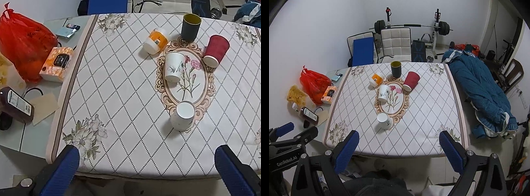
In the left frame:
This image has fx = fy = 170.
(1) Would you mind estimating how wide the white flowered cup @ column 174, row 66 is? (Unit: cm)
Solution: ~6.2 centimeters
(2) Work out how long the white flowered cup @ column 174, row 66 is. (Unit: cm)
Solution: ~11.2 centimeters
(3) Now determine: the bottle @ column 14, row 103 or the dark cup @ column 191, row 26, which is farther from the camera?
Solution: The dark cup
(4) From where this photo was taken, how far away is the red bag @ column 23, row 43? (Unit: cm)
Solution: ~51.5 centimeters
